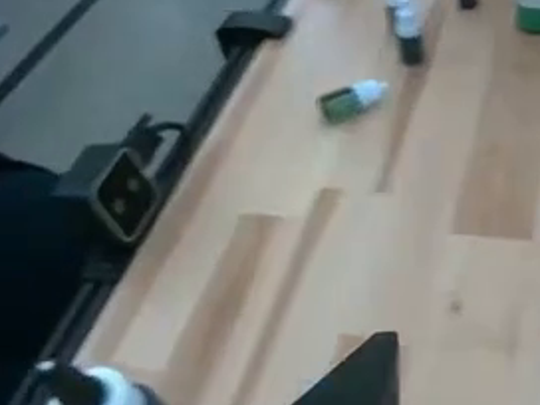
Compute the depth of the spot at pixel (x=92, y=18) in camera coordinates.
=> about 2.461 meters
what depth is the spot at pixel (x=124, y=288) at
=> about 0.397 meters
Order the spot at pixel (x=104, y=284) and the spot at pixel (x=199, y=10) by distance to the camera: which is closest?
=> the spot at pixel (x=104, y=284)
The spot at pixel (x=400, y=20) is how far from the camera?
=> about 0.455 meters
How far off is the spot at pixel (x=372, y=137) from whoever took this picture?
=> about 0.429 meters
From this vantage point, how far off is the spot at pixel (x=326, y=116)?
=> about 0.447 meters
